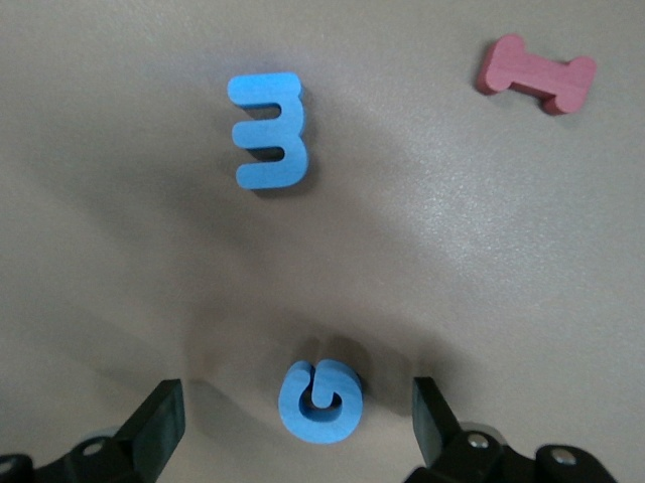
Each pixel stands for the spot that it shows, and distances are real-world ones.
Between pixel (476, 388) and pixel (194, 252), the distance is 11.6 cm.
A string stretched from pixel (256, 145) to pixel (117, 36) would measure 6.0 cm.
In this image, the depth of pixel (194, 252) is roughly 14.1 cm.
